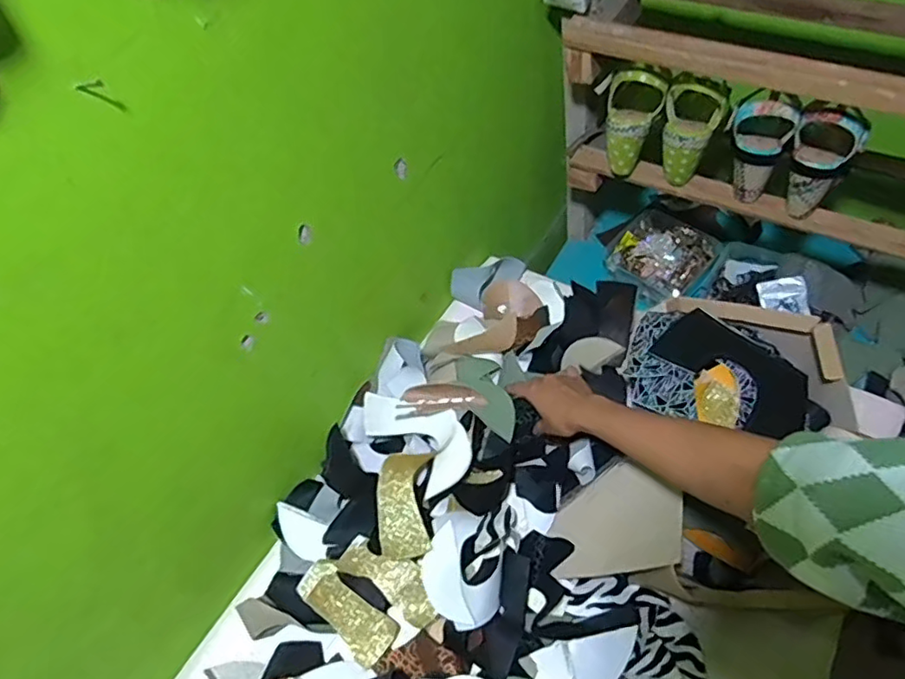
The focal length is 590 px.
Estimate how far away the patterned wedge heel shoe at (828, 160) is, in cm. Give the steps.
Edges: (842, 104), (804, 218)
Physical size across the line of sight ≈ 15.4 cm
Apparent size = √((842 − 804)² + (218 − 104)²) = 120 px
Depth = focal length × physical size ÷ apparent size = 590 × 15.4 ÷ 120 = 75.7 cm
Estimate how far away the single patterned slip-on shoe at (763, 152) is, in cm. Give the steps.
Edges: (789, 94), (734, 195)
Physical size across the line of sight ≈ 15.1 cm
Apparent size = √((789 − 734)² + (195 − 94)²) = 115 px
Depth = focal length × physical size ÷ apparent size = 590 × 15.1 ÷ 115 = 77.5 cm
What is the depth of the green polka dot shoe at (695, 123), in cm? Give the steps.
Edges: (703, 78), (678, 186)
Physical size across the line of sight ≈ 15.2 cm
Apparent size = √((703 − 678)² + (186 − 78)²) = 111 px
Depth = focal length × physical size ÷ apparent size = 590 × 15.2 ÷ 111 = 80.8 cm
